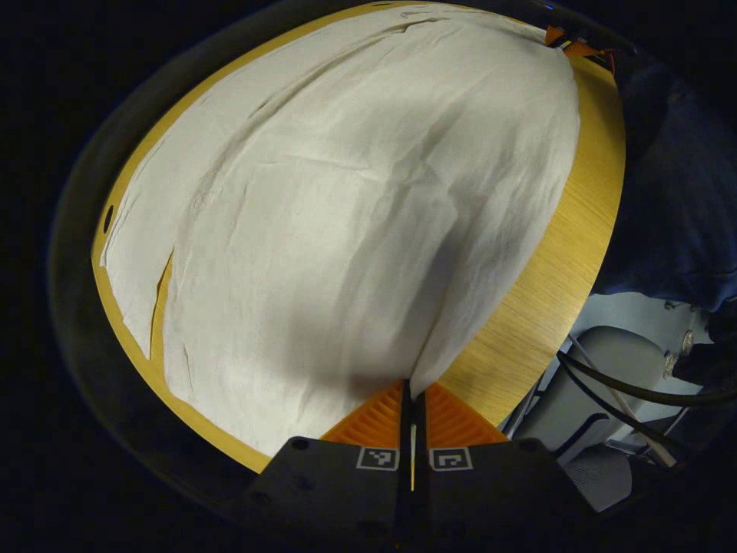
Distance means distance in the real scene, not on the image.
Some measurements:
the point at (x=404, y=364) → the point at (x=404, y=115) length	7 inches
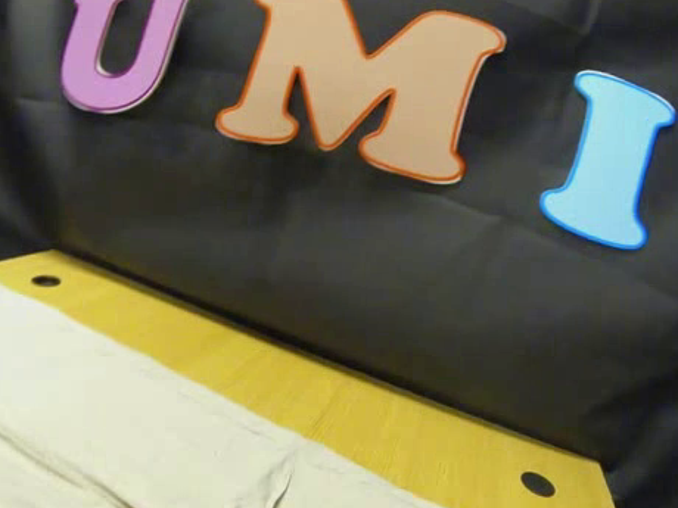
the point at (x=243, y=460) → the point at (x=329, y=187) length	14 inches
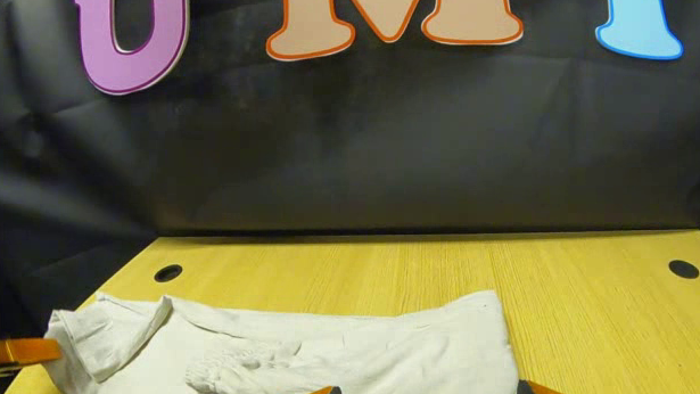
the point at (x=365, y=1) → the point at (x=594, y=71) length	14 inches
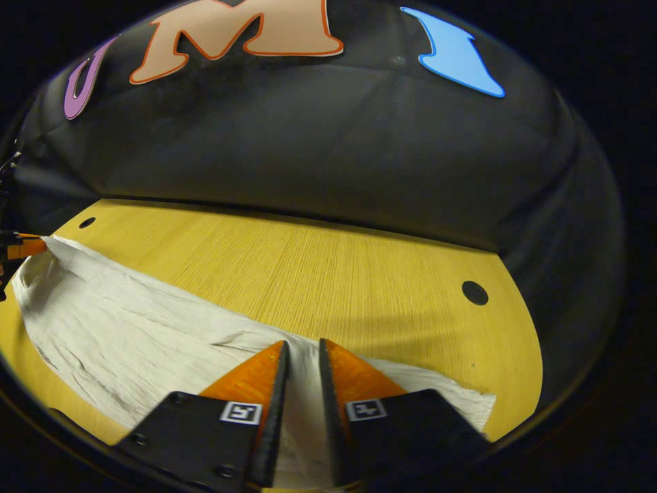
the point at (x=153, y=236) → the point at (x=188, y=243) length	3 inches
